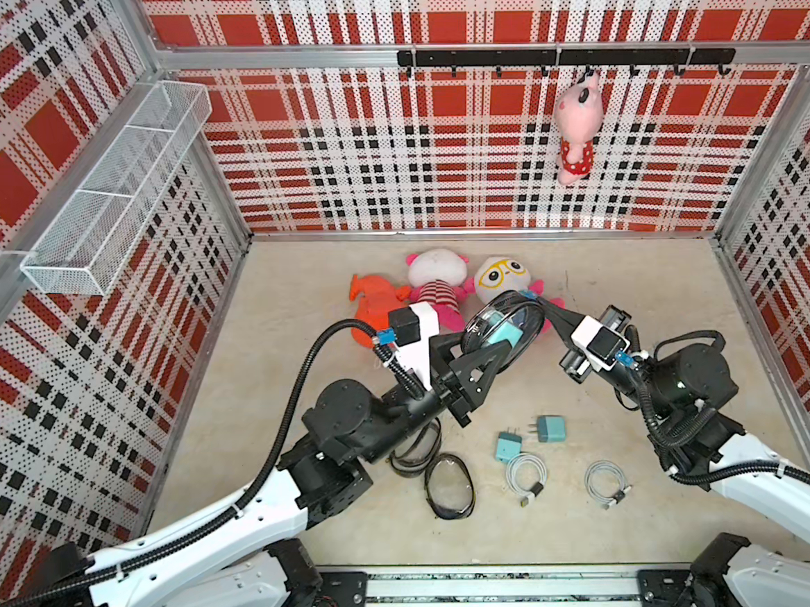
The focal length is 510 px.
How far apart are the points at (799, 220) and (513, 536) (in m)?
0.814
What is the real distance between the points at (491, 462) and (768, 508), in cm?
46.1
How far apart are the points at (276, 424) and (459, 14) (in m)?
0.722
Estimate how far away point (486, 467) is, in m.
0.880
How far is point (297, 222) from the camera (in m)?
1.260
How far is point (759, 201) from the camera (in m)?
1.141
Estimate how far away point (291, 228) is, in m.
1.280
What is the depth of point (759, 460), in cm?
53.1
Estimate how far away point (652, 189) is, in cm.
120.4
